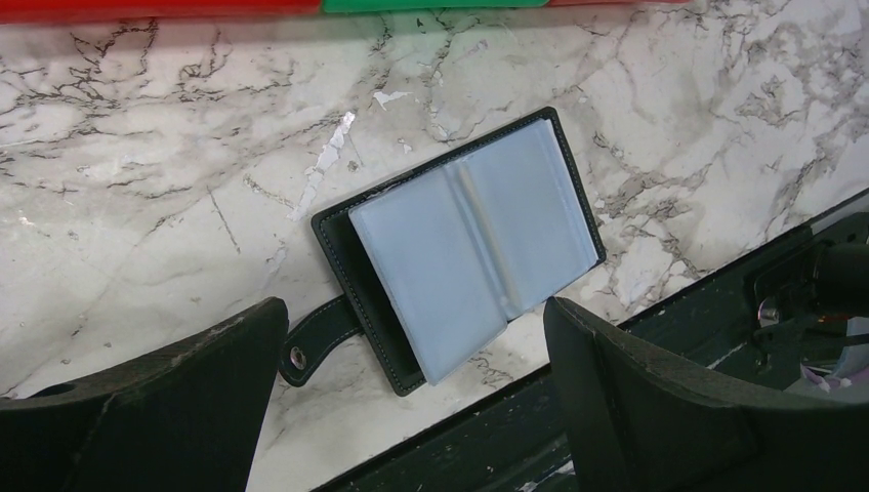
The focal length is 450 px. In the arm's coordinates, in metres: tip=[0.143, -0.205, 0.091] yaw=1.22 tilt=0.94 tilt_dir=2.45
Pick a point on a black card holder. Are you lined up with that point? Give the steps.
Black card holder: pixel (357, 313)
Going straight down, the gripper lands at: (359, 289)
Error right in the picture ~ 0.000 m
Error up in the picture ~ -0.012 m
Picture right, in the arm's axes = (cos(yaw), sin(yaw)) = (cos(1.22), sin(1.22)) = (0.344, 0.939)
Picture up, in the arm's axes = (-sin(yaw), cos(yaw)) = (-0.939, 0.344)
Move = error right * picture right + error up * picture up = 0.000 * (0.344, 0.939) + (-0.012) * (-0.939, 0.344) = (0.011, -0.004) m
Goal = tip + move = (0.143, -0.205) + (0.011, -0.004) = (0.154, -0.209) m
Distance to move = sqrt(0.011**2 + (-0.004)**2) = 0.012 m
Lined up (within 0.02 m)? 0.012 < 0.02, so yes
